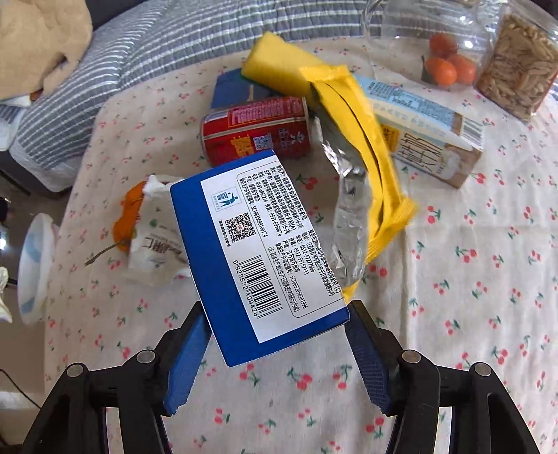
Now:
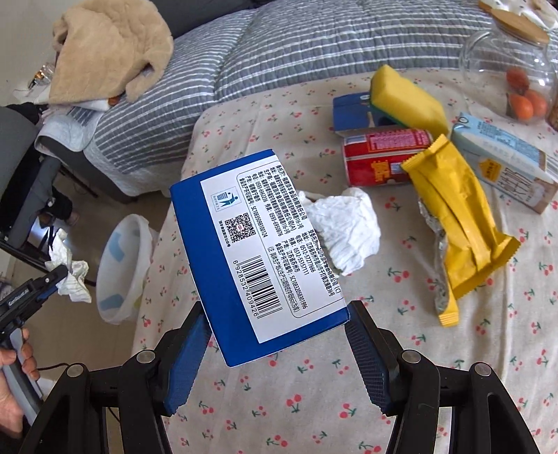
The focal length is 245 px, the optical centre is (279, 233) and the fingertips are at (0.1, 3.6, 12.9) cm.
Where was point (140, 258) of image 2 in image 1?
[43, 258]
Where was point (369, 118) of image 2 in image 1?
[249, 92]
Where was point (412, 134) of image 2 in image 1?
[282, 103]
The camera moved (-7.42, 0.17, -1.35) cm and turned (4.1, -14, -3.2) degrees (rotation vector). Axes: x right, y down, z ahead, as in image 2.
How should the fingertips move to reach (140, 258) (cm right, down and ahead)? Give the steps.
In image 1: (43, 258)
Lens distortion: too large to triangulate
Depth by eye ≈ 30.6 cm
Right of the camera ≈ -19.8 cm
Down from the camera ≈ 3.6 cm
From the fingertips = (right, down, depth) - fingertips = (-19.8, 3.6, 30.6) - (0.1, 3.6, 12.9) = (-19.9, 0.0, 17.7) cm
Between the fingers? no
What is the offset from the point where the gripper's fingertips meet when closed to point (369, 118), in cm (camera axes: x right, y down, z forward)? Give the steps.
In image 1: (249, 92)
Lens distortion: too large to triangulate
Depth by eye ≈ 23.5 cm
Right of the camera ≈ 9.8 cm
Down from the camera ≈ -12.5 cm
From the fingertips = (right, down, depth) - fingertips = (9.8, -12.5, 23.5) - (0.1, 3.6, 12.9) = (9.7, -16.1, 10.6) cm
Between the fingers? no
